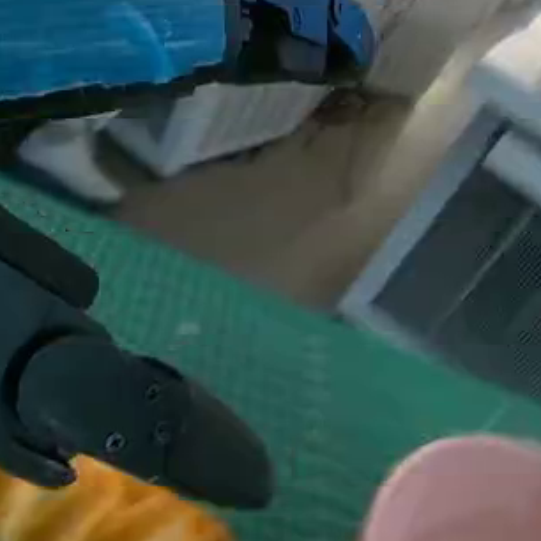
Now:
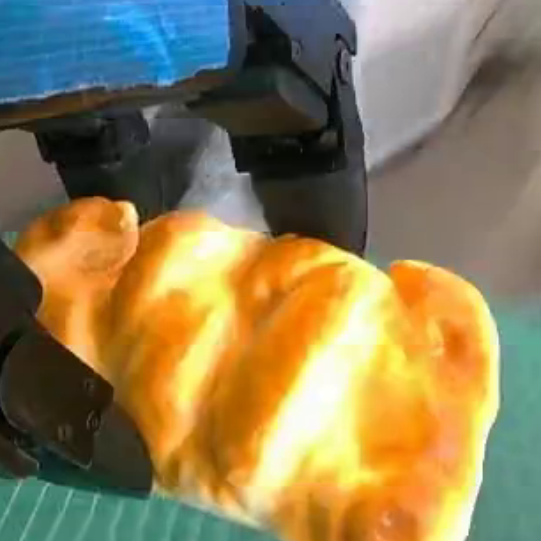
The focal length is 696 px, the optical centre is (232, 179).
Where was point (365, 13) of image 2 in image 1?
hidden
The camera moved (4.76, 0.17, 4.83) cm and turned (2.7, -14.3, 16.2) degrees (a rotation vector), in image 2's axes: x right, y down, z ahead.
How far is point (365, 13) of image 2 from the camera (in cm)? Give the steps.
Same point in image 1: hidden, so can't triangulate
Depth by eye ≈ 103.3 cm
